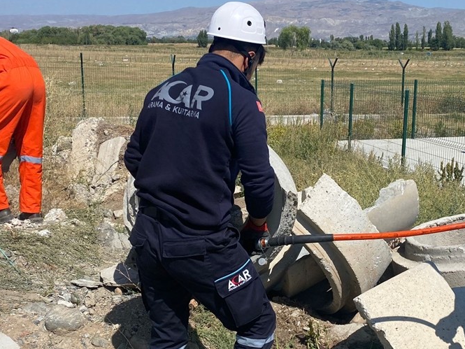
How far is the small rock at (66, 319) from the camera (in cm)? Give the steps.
Opposite edges: (43, 320), (84, 320)
Real size ≈ 27.2 cm
Apparent size = 84 − 43 = 41 px
Focal length ≈ 590 px
Distance from the camera = focal length × real size ÷ apparent size = 590 × 27.2 ÷ 41 = 391.4 cm
